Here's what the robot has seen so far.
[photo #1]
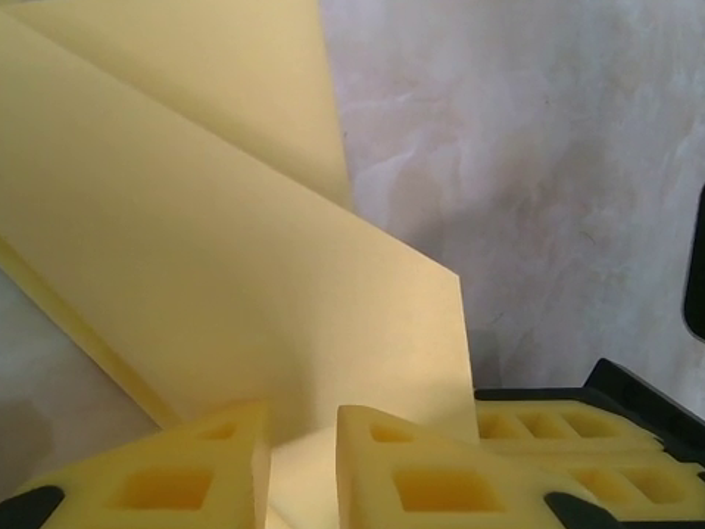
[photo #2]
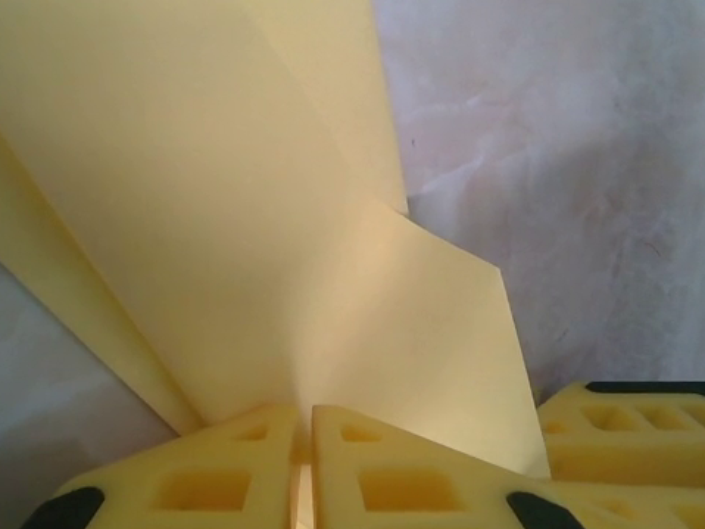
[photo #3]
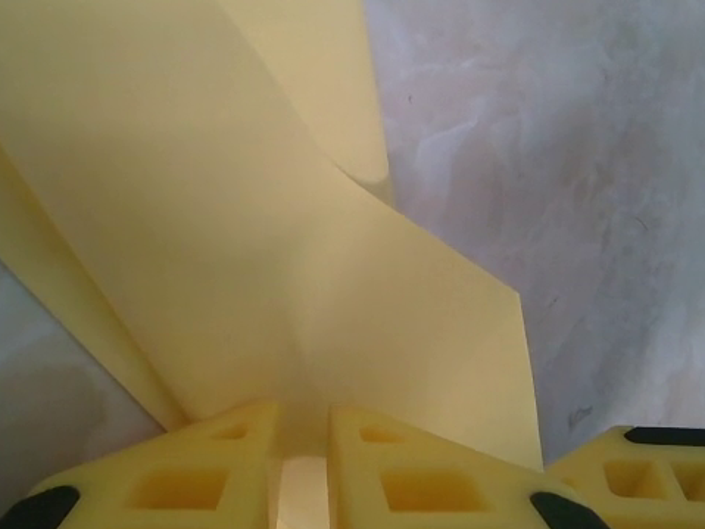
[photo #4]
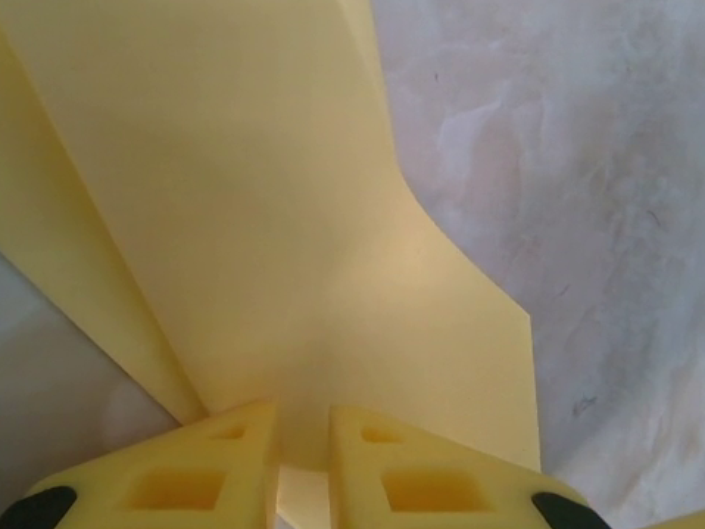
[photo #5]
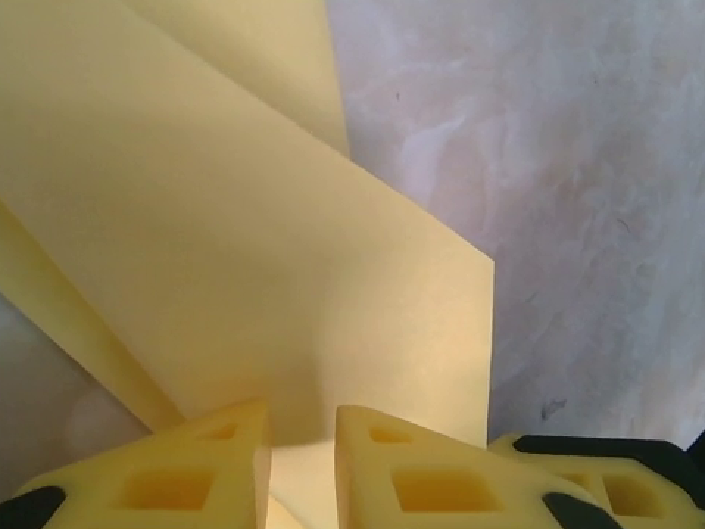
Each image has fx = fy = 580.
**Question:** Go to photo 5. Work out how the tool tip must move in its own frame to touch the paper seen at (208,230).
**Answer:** Left: 0.013 m, up: 0.036 m and forward: 0.000 m.

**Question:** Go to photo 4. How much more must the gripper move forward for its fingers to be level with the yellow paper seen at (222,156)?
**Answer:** 0.007 m.

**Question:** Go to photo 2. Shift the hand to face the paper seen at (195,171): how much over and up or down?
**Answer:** Left: 0.015 m and up: 0.044 m.

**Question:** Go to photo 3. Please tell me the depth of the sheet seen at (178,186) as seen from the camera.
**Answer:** 0.078 m.

